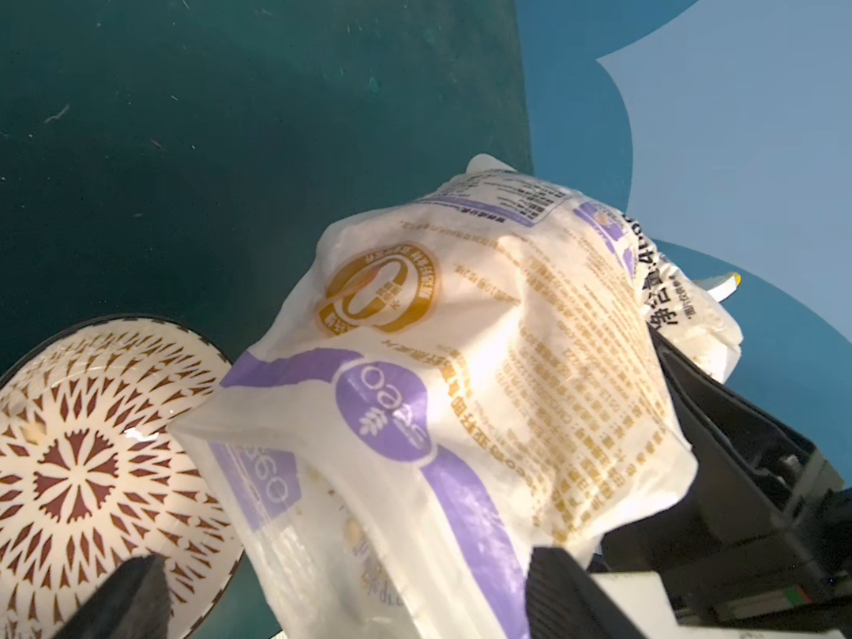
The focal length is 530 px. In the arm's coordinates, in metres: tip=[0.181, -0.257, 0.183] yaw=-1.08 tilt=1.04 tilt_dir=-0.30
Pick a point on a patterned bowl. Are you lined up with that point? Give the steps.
Patterned bowl: pixel (71, 486)
Spot straight below the gripper: (24, 458)
Error right in the picture ≈ 0.020 m
Error up in the picture ≈ -0.012 m
Picture right, in the arm's axes = (cos(yaw), sin(yaw)) = (cos(-1.08), sin(-1.08)) = (0.471, -0.882)
Picture up, in the arm's axes = (-sin(yaw), cos(yaw)) = (0.882, 0.471)
Move = error right × picture right + error up × picture up = 0.020 × (0.471, -0.882) + (-0.012) × (0.882, 0.471) = (-0.001, -0.023) m
Goal = tip + move = (0.181, -0.257) + (-0.001, -0.023) = (0.180, -0.280) m
Length of the move = √((-0.001)² + (-0.023)²) = 0.023 m
Lined up (within 0.02 m)? 0.023 ≥ 0.02, so no
